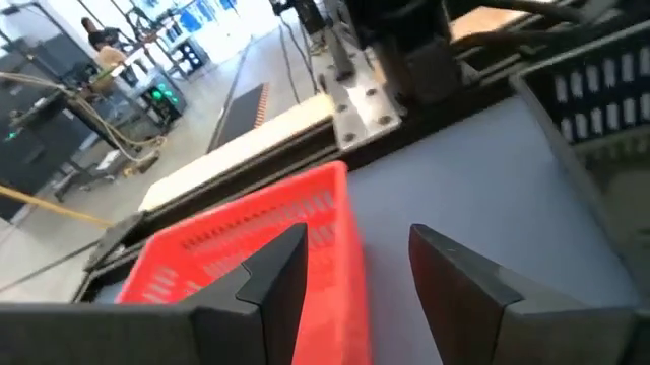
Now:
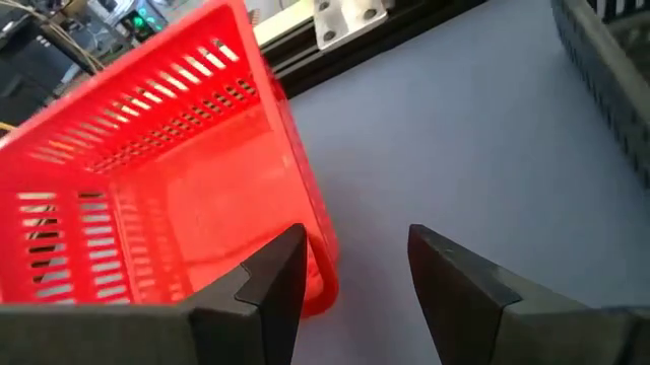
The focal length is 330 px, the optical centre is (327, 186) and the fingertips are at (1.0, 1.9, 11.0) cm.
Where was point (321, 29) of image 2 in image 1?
[341, 130]
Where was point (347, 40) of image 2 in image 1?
[366, 142]
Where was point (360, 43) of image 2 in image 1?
[377, 143]
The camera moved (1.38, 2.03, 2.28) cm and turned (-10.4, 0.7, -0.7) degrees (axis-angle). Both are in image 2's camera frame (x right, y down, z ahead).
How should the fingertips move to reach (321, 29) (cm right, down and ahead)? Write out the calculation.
Match in image 1: (341, 130)
Lens distortion: small
Without the rotation = (341, 130) rotated by (10.4, -0.7, 0.7) degrees = (339, 66)
Shift in y = 66 - 29 = 37 px
Pixels from centre = 66 - 186 = -120 px
Depth = (focal length * move down - pixels from centre * move ahead) / shift = (330 * 2.03 - (-120) * 2.28) / 37 = (669.9 - (-273.6)) / 37 = 943.5 / 37 = 25.5 cm
Right of the camera = (x - centre x) * depth / focal length = (321 - 327) * 25.5 / 330 = -0.5 cm
Down from the camera = (y - centre y) * depth / focal length = (29 - 186) * 25.5 / 330 = -12.1 cm
From the fingertips = (right, down, depth) - fingertips = (-0.5, -12.1, 25.5) - (1.0, 1.9, 11.0) = (-1.5, -14.0, 14.5) cm
Between the fingers? no
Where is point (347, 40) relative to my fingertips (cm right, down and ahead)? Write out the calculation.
Match in image 1: (366, 142)
Lens distortion: small
Without the rotation = (366, 142) rotated by (10.4, -0.7, 0.7) degrees = (364, 79)
Shift in y = 79 - 40 = 39 px
Pixels from centre = 79 - 186 = -107 px
Depth = (focal length * move down - pixels from centre * move ahead) / shift = (330 * 2.03 - (-107) * 2.28) / 39 = (669.9 - (-243.96)) / 39 = 913.86 / 39 = 23.4 cm
Right of the camera = (x - centre x) * depth / focal length = (347 - 327) * 23.4 / 330 = 1.4 cm
Down from the camera = (y - centre y) * depth / focal length = (40 - 186) * 23.4 / 330 = -10.4 cm
From the fingertips = (right, down, depth) - fingertips = (1.4, -10.4, 23.4) - (1.0, 1.9, 11.0) = (0.4, -12.3, 12.4) cm
Between the fingers? no
